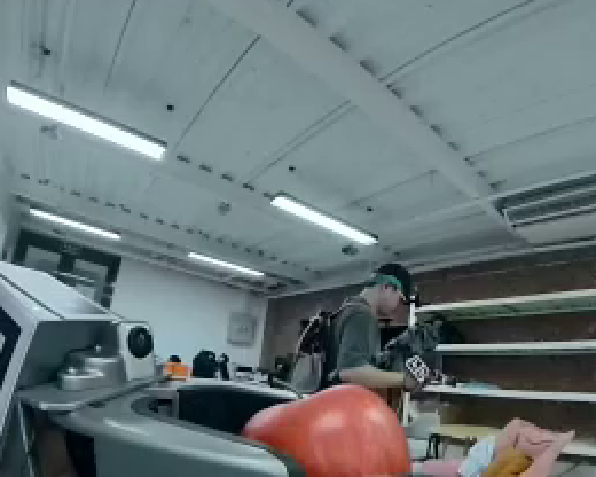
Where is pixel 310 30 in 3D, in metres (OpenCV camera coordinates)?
(0.012, -0.998, 1.629)

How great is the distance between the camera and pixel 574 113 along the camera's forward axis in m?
1.582

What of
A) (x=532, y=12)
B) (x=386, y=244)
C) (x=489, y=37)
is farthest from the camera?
(x=386, y=244)

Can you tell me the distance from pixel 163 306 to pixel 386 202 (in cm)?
351.8

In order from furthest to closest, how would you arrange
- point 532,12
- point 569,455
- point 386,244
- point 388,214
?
point 386,244, point 388,214, point 569,455, point 532,12

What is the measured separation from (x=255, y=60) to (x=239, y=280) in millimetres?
3733

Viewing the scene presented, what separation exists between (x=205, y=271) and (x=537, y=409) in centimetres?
454.5

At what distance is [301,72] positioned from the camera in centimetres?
192.7

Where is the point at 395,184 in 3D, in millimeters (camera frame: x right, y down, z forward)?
(775, -459, 2794)

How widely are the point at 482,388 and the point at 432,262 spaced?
171.0 centimetres

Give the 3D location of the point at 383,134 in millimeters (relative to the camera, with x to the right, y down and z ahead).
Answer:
(537, -703, 2254)

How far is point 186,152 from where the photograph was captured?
2.903 m

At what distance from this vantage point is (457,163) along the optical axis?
2192 mm

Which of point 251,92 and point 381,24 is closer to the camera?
point 381,24

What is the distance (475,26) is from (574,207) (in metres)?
1.542

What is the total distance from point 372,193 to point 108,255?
3.989 m

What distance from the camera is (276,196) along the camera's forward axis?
269.8 centimetres

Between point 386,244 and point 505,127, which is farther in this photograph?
point 386,244

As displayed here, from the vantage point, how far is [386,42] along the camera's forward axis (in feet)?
5.331

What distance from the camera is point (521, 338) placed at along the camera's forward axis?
250.8 cm

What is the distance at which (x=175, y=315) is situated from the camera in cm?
501.5

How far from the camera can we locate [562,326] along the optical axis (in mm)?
2231

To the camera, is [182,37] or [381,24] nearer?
[381,24]
